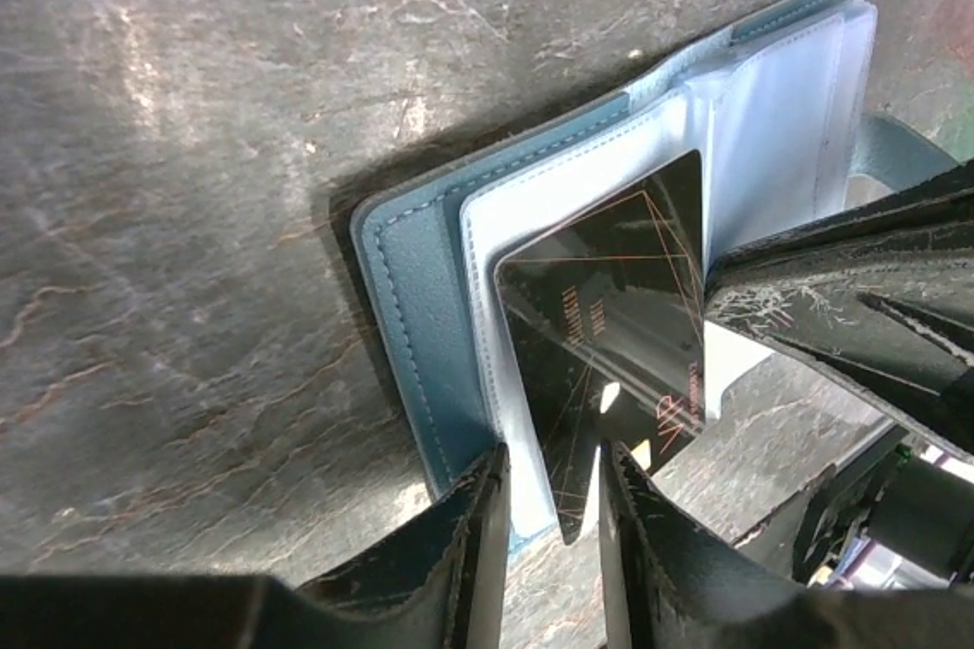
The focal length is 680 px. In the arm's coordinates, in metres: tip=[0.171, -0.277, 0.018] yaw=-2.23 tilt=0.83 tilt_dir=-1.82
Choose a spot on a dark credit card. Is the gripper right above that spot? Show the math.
Dark credit card: pixel (603, 295)
Spot straight below the gripper: (549, 457)
Gap right in the image ≈ 0.013 m
Gap up in the image ≈ 0.035 m
Image right, in the arm's axes = (cos(yaw), sin(yaw)) = (cos(-2.23), sin(-2.23)) = (-0.612, -0.790)
Image up, in the arm's axes = (-sin(yaw), cos(yaw)) = (0.790, -0.612)
Move = gap right · image right + gap up · image up = 0.013 · (-0.612, -0.790) + 0.035 · (0.790, -0.612) = (0.020, -0.032) m
Target = tip + move = (0.171, -0.277) + (0.020, -0.032) = (0.191, -0.309) m
Distance to move = √(0.020² + (-0.032)²) = 0.038 m
Lined up (within 0.02 m)? 0.038 ≥ 0.02, so no
